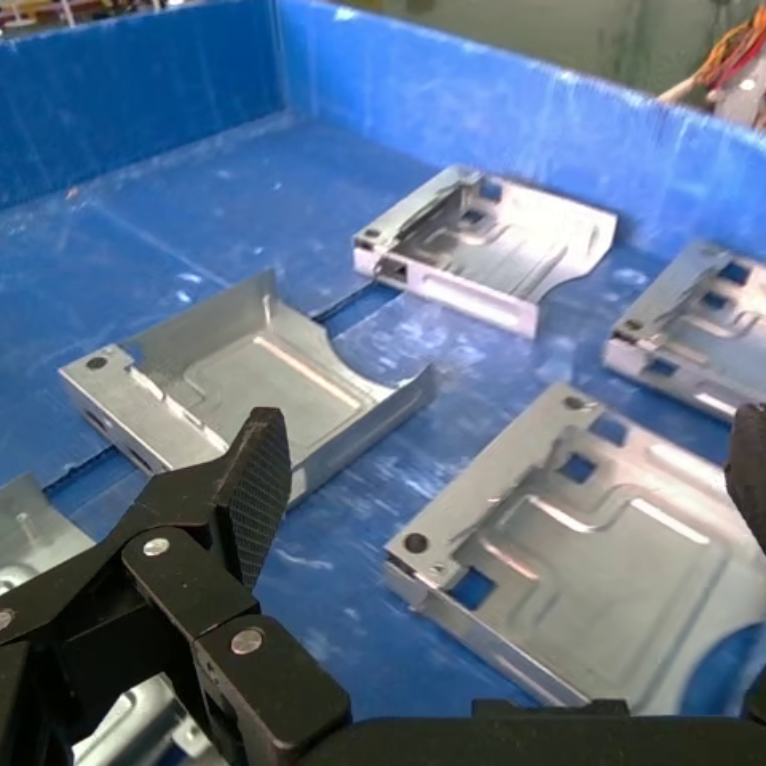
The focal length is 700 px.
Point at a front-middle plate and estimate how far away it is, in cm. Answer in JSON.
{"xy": [604, 541], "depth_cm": 26.1}
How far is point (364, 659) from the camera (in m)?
0.225
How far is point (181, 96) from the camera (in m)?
0.487
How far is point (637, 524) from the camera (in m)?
0.267
